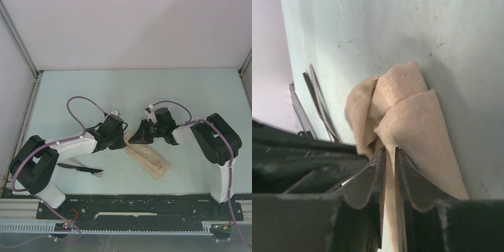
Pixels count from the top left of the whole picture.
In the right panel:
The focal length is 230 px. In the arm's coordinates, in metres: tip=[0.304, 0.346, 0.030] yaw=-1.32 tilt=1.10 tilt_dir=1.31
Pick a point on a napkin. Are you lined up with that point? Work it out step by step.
Napkin: at (406, 112)
Spot straight below the gripper: (415, 143)
Gap right in the picture ≈ 0.014 m (as if seen from straight overhead; perspective puts the point's pixel left of the landing spot)
Gap up in the picture ≈ 0.032 m
Picture right, in the arm's axes = (cos(yaw), sin(yaw)) = (cos(-1.32), sin(-1.32)) = (0.248, -0.969)
Picture up, in the arm's axes = (-sin(yaw), cos(yaw)) = (0.969, 0.248)
Move = gap right × picture right + gap up × picture up = 0.014 × (0.248, -0.969) + 0.032 × (0.969, 0.248) = (0.034, -0.006) m
New position = tip + move = (0.304, 0.346) + (0.034, -0.006) = (0.338, 0.340) m
Length of the move = √(0.034² + (-0.006)²) = 0.035 m
Lined up (within 0.02 m)? 0.035 ≥ 0.02, so no
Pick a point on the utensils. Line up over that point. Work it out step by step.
Utensils: at (315, 102)
Spot straight below the gripper: (415, 143)
Gap right in the picture ≈ -0.273 m
Gap up in the picture ≈ -0.050 m (as if seen from straight overhead; perspective puts the point's pixel above the landing spot)
Picture right, in the arm's axes = (cos(yaw), sin(yaw)) = (cos(-1.32), sin(-1.32)) = (0.248, -0.969)
Picture up, in the arm's axes = (-sin(yaw), cos(yaw)) = (0.969, 0.248)
Move = gap right × picture right + gap up × picture up = -0.273 × (0.248, -0.969) + (-0.050) × (0.969, 0.248) = (-0.116, 0.252) m
New position = tip + move = (0.304, 0.346) + (-0.116, 0.252) = (0.188, 0.598) m
Length of the move = √((-0.116)² + 0.252²) = 0.277 m
Lined up before the move (within 0.02 m)? 0.277 ≥ 0.02, so no
